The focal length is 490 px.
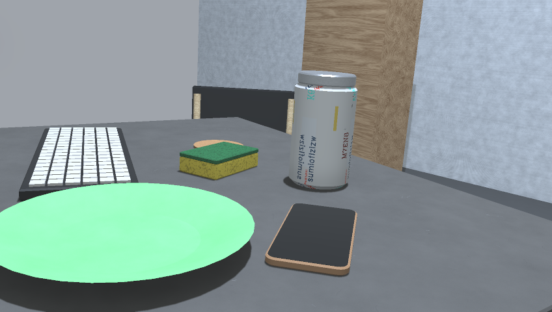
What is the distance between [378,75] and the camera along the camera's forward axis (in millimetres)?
2888

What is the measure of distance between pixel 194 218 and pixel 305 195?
171 millimetres

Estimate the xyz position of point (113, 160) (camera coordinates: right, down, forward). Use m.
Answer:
(-0.224, 0.006, 0.681)

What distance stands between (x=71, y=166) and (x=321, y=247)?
0.366m

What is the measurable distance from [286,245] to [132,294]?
14.8cm

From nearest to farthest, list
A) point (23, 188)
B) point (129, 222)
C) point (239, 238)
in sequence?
1. point (239, 238)
2. point (129, 222)
3. point (23, 188)

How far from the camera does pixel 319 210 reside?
0.557 metres

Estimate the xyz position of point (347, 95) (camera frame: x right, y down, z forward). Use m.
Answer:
(0.093, -0.078, 0.638)

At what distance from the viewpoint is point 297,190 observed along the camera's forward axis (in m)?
0.656

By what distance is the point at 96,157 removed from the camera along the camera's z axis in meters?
0.689

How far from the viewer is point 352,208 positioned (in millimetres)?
598

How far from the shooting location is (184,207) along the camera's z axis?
536mm

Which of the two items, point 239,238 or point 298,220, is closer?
point 239,238

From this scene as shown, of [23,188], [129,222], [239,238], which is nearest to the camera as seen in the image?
[239,238]

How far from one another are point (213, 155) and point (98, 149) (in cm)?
18.0

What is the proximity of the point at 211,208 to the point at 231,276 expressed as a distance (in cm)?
12.5

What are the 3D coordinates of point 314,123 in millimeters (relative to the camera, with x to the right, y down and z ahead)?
(49, -43, 641)

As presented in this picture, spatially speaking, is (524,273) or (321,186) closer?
(524,273)

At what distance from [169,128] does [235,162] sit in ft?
1.150

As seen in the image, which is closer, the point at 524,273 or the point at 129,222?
the point at 524,273

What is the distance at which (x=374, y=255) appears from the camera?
46.9 cm

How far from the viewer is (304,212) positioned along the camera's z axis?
550mm

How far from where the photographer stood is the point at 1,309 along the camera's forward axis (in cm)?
34.4
